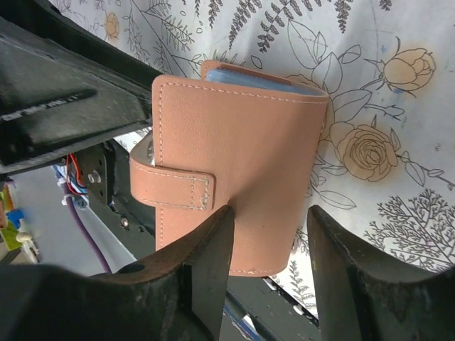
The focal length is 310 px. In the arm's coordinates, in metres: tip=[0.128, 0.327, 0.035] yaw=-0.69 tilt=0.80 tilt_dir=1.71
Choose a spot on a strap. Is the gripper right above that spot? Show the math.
Strap: at (177, 188)
Spot straight below the gripper: (269, 211)
Error right in the picture ≈ -0.028 m
Error up in the picture ≈ 0.015 m
Picture right, in the arm's axes = (cos(yaw), sin(yaw)) = (cos(-0.69), sin(-0.69)) = (0.771, -0.637)
Picture up, in the arm's axes = (-sin(yaw), cos(yaw)) = (0.637, 0.771)
Move = error right × picture right + error up × picture up = -0.028 × (0.771, -0.637) + 0.015 × (0.637, 0.771) = (-0.012, 0.029) m
Target = tip + move = (0.128, 0.327) + (-0.012, 0.029) = (0.116, 0.356) m
Length of the move = √((-0.012)² + 0.029²) = 0.031 m
Lined up (within 0.02 m)? 0.031 ≥ 0.02, so no
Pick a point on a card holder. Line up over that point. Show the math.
Card holder: at (232, 140)
Spot straight below the gripper: (269, 211)
Error right in the picture ≈ -0.009 m
Error up in the picture ≈ 0.037 m
Picture right, in the arm's axes = (cos(yaw), sin(yaw)) = (cos(-0.69), sin(-0.69)) = (0.771, -0.637)
Picture up, in the arm's axes = (-sin(yaw), cos(yaw)) = (0.637, 0.771)
Move = error right × picture right + error up × picture up = -0.009 × (0.771, -0.637) + 0.037 × (0.637, 0.771) = (0.017, 0.034) m
Target = tip + move = (0.128, 0.327) + (0.017, 0.034) = (0.145, 0.361) m
Length of the move = √(0.017² + 0.034²) = 0.038 m
Lined up to begin with (within 0.02 m)? 0.038 ≥ 0.02, so no
